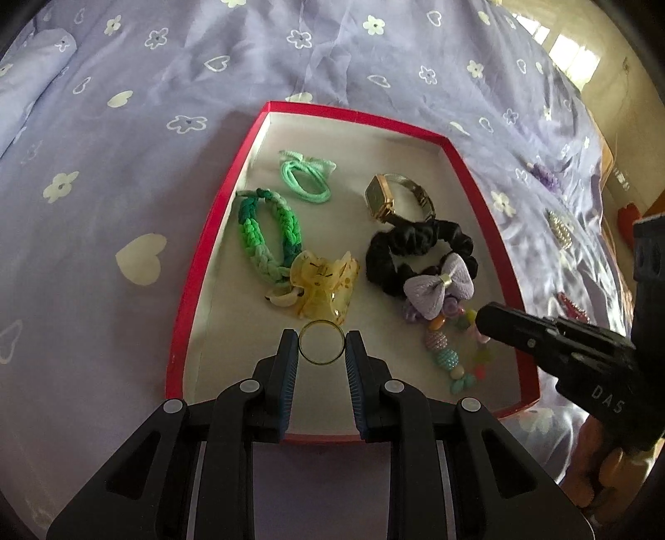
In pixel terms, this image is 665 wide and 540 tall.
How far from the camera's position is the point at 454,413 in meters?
0.064

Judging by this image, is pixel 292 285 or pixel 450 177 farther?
pixel 450 177

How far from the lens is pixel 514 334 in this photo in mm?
108

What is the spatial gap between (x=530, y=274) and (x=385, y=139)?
215mm

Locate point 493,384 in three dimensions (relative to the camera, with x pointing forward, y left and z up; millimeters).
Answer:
(129, -114, -73)

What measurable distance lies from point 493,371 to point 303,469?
133mm

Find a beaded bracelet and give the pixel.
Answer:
(450, 357)

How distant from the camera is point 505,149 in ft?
1.149

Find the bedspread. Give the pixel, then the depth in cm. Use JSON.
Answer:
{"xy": [125, 125], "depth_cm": 17.8}

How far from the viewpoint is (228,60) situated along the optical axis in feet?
0.811

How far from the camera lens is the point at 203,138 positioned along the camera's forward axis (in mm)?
193

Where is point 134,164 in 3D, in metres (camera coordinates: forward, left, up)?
(0.162, 0.159, 0.093)

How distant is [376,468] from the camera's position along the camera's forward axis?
95mm

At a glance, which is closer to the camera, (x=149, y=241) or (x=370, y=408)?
(x=370, y=408)

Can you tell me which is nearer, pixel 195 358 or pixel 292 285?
pixel 195 358

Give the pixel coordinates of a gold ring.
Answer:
(322, 343)

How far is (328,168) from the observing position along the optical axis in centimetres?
19.2

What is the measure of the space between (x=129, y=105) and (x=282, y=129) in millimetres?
201

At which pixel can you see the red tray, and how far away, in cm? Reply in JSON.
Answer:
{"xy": [195, 291], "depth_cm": 12.1}

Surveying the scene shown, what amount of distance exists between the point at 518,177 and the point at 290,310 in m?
0.413

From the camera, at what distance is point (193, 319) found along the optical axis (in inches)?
4.60
